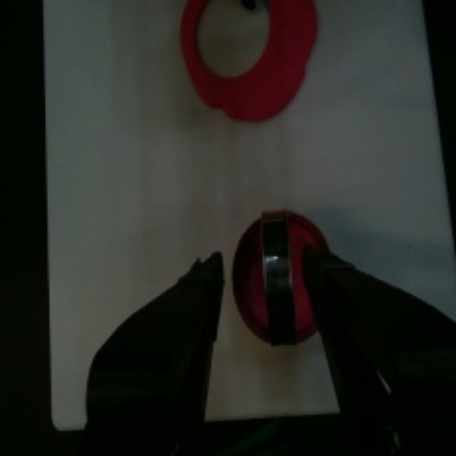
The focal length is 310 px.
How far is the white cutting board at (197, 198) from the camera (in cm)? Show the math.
Physical size ~ 27.2 cm
Edge pixels: (48, 202), (444, 194)
Size in pixels = sqrt((444 - 48)**2 + (202 - 194)**2) = 396 px
Distance from the camera = focal length * physical size / size in pixels = 310 * 27.2 / 396 = 21.3 cm
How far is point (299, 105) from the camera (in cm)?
20.7
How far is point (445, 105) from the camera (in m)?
0.196
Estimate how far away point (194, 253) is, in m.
0.208
